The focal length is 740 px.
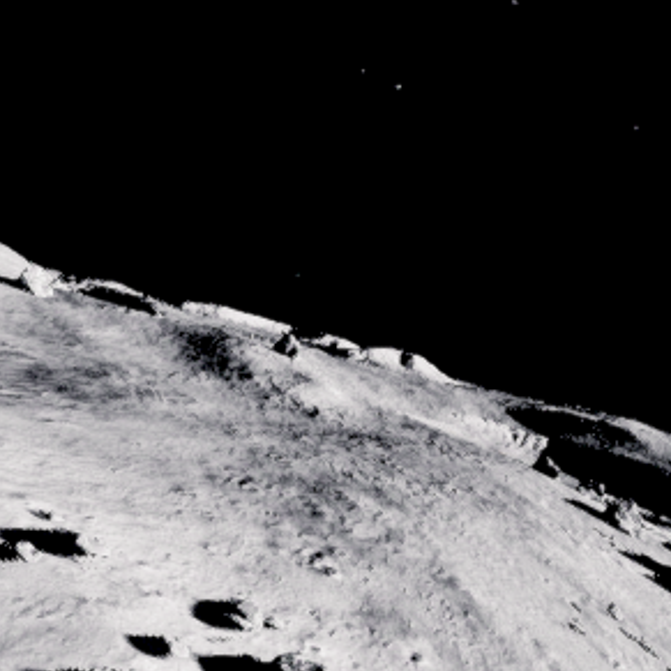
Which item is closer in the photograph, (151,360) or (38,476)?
(38,476)

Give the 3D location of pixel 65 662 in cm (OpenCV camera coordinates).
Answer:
(-401, 494, 1189)

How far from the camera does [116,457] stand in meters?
28.4

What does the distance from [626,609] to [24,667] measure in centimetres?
3143

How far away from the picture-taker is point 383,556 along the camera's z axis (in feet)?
89.7

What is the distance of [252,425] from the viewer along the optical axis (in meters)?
51.3

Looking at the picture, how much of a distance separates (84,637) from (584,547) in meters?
38.0

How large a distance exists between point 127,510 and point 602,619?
71.5 feet

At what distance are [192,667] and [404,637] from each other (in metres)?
9.15

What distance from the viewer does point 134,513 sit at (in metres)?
21.4

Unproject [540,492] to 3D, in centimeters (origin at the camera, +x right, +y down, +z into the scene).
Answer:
(1660, 1252, 5878)

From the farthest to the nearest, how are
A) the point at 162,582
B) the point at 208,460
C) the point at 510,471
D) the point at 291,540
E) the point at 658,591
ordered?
the point at 510,471
the point at 658,591
the point at 208,460
the point at 291,540
the point at 162,582

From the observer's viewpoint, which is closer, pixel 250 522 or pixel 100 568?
pixel 100 568

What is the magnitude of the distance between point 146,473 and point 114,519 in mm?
7934

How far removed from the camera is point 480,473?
56.5 metres

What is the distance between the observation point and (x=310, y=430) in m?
57.6

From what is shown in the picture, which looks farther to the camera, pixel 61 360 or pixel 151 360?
pixel 151 360

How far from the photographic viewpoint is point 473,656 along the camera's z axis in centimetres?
2182

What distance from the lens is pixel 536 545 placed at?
39.4m

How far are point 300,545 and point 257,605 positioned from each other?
811cm

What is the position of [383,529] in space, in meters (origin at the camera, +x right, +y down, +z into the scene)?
(2.16, 8.02, 31.19)

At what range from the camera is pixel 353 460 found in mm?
46621

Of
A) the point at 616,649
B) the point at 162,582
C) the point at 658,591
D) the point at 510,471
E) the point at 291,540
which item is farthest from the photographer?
the point at 510,471
